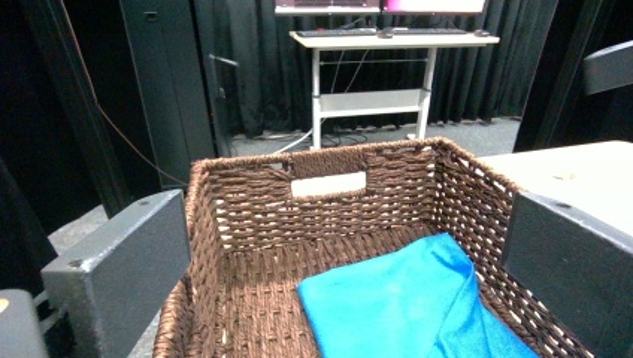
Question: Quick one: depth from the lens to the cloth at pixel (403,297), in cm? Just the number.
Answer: 28.4

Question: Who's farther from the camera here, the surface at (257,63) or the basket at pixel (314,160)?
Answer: surface at (257,63)

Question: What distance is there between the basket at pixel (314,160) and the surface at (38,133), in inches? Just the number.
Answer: 45.7

